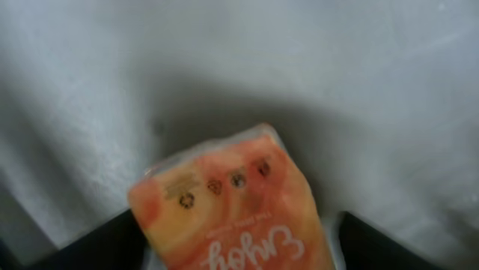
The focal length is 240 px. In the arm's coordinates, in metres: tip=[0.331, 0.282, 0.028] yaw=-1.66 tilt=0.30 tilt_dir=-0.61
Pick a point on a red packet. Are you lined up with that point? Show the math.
Red packet: at (223, 206)
Where the gripper would land: (237, 221)
Error right in the picture ≈ -0.007 m
Error up in the picture ≈ 0.017 m
Picture right, in the arm's axes = (cos(yaw), sin(yaw)) = (cos(-1.66), sin(-1.66)) = (-0.089, -0.996)
Picture up, in the arm's axes = (-sin(yaw), cos(yaw)) = (0.996, -0.089)
Move = error right × picture right + error up × picture up = -0.007 × (-0.089, -0.996) + 0.017 × (0.996, -0.089) = (0.018, 0.005) m
New position = tip + move = (0.331, 0.282) + (0.018, 0.005) = (0.349, 0.287) m
Length of the move = √(0.018² + 0.005²) = 0.019 m
Lined up (within 0.02 m)? 0.019 < 0.02, so yes
